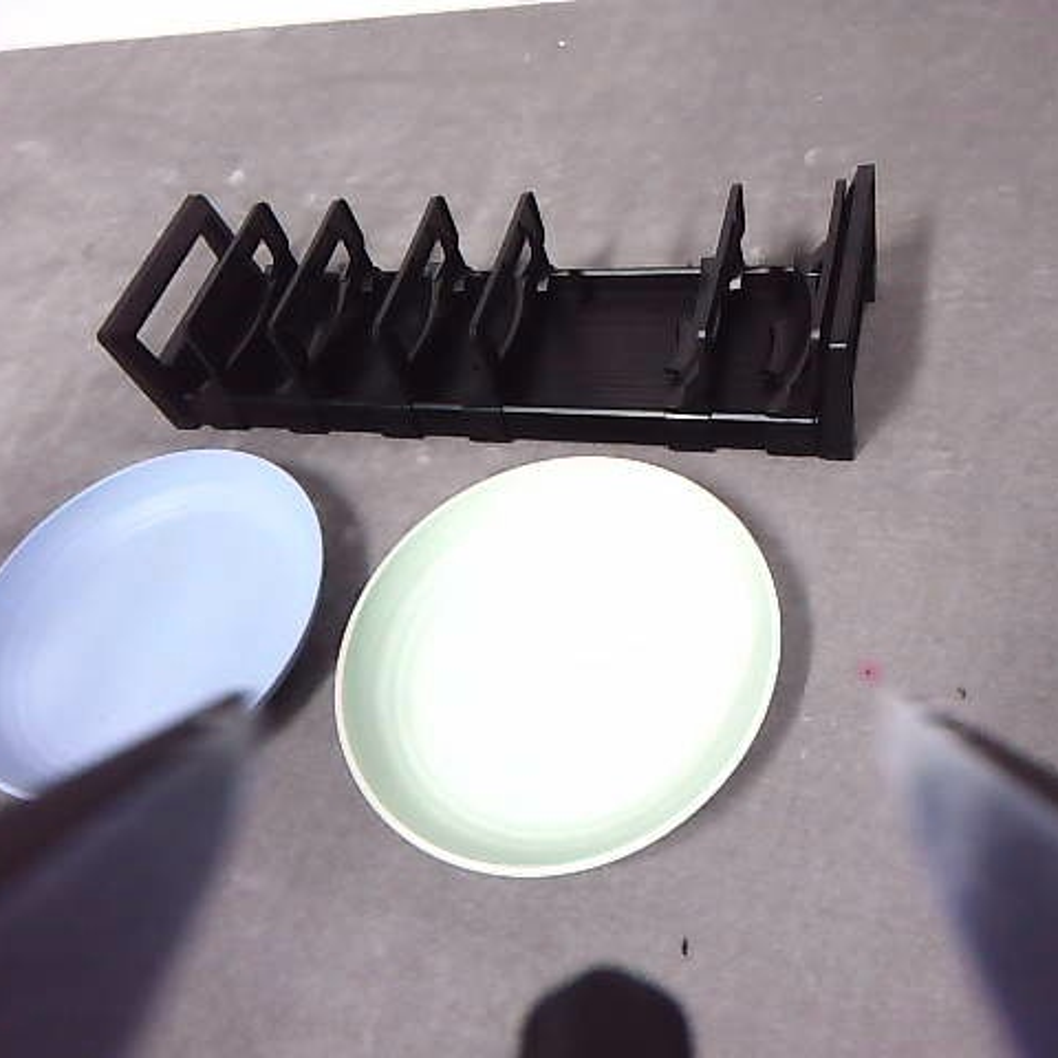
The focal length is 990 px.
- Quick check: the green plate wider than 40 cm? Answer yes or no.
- no
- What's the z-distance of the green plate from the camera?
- about 46.1 cm
